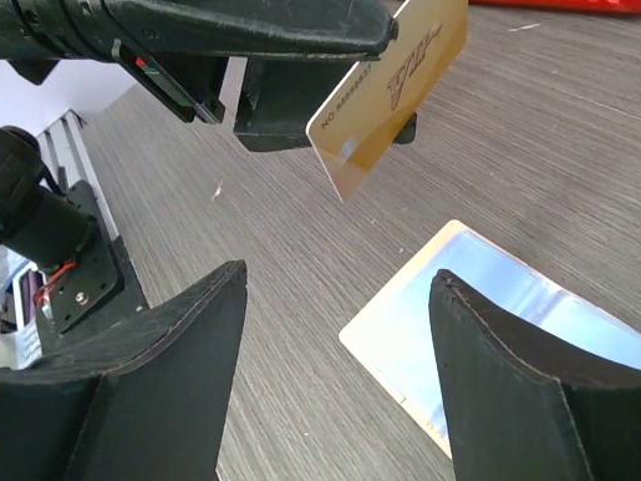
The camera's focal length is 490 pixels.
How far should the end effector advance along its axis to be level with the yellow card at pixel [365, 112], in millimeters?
43 mm in the pointing direction.
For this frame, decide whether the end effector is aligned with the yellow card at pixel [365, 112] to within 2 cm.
no
